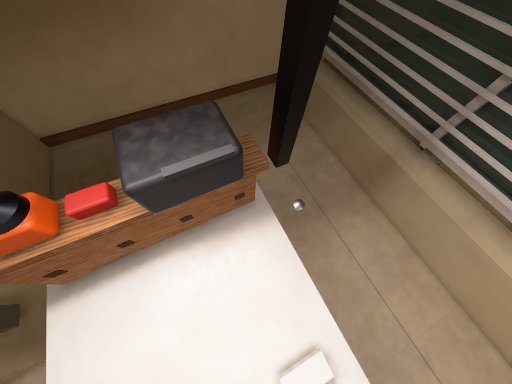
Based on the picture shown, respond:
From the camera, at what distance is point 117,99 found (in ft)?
7.509

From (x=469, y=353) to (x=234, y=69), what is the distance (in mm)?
3860

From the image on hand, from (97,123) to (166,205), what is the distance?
2.671 metres

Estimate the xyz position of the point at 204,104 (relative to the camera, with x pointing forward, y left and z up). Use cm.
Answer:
(62.3, 17.3, 29.4)

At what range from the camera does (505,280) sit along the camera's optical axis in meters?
1.312

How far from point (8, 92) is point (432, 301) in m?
4.497

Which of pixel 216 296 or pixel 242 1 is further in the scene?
pixel 242 1

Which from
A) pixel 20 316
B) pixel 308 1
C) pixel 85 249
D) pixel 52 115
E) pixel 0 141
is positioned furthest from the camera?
pixel 52 115

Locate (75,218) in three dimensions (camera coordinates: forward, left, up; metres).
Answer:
(0.593, 0.578, -0.085)

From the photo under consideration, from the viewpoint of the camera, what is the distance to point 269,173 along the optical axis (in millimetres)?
2257

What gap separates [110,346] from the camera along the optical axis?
2.765 feet

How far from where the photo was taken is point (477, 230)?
142.4 centimetres

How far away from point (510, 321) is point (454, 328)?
1.165ft

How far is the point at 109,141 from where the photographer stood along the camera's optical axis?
241.3 centimetres

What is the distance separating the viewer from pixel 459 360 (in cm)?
149.9

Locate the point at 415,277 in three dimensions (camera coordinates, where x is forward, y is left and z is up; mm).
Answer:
(1771, -1526, -818)

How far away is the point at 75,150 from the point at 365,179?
354.8cm

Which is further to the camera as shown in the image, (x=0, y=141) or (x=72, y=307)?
(x=0, y=141)

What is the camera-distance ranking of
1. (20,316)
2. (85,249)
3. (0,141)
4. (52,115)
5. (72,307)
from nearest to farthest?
(85,249) → (72,307) → (20,316) → (0,141) → (52,115)

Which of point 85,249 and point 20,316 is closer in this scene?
point 85,249

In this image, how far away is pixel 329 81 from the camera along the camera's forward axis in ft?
7.278

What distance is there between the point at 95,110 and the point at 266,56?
2.372 meters

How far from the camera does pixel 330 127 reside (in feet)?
7.511
